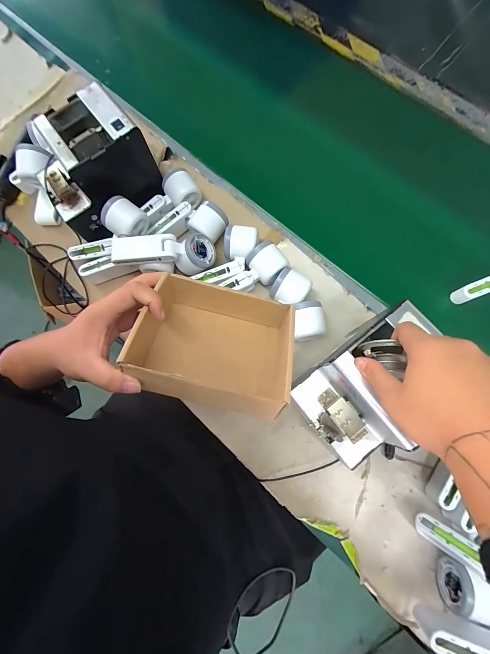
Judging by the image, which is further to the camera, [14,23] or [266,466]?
[14,23]

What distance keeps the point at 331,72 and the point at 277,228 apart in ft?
1.734

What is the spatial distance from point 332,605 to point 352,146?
164.4cm

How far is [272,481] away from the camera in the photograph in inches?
16.17

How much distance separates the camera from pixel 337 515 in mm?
399

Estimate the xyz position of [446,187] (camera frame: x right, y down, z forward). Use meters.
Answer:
(0.573, -0.396, 0.773)

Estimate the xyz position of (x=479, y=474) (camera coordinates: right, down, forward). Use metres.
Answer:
(0.145, 0.091, 0.168)

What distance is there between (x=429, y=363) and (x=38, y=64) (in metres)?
1.079

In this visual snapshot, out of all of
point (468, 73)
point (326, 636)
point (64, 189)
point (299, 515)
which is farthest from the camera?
point (326, 636)

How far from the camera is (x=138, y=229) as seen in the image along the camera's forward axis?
464 mm

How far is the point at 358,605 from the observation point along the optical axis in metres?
1.017

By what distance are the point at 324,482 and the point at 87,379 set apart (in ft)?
1.184

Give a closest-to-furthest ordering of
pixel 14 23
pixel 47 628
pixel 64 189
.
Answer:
pixel 47 628 < pixel 64 189 < pixel 14 23

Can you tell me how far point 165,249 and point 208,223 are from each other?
94mm

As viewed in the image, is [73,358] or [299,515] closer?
[73,358]

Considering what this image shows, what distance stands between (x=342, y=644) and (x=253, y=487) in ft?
3.615

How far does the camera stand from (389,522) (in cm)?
40.1

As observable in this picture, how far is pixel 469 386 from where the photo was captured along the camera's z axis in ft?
0.651

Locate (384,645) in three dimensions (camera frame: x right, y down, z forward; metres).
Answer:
(0.497, 1.132, 0.967)

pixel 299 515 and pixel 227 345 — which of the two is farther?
pixel 299 515

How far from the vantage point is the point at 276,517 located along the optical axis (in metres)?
0.454

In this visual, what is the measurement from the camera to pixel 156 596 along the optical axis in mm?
327

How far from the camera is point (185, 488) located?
42.5 centimetres
